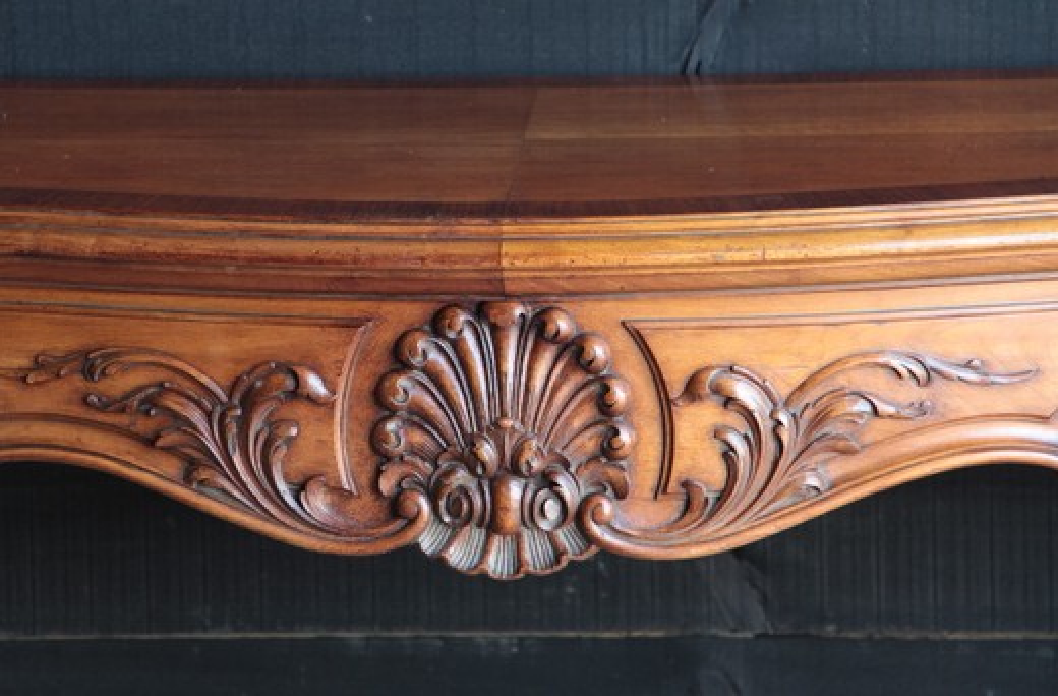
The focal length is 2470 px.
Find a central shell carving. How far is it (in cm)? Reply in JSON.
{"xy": [503, 434], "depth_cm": 112.9}
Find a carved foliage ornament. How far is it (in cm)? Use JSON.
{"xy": [778, 444], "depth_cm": 113.6}
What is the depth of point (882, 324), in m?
1.114
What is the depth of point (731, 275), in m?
1.084
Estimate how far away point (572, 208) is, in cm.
108.1
